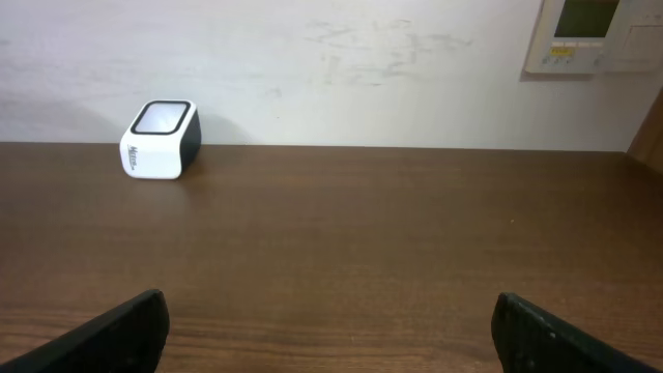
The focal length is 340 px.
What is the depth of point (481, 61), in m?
0.564
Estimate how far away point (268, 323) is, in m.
0.289
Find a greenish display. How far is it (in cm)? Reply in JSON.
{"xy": [585, 19], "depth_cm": 53.0}
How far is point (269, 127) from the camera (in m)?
0.623
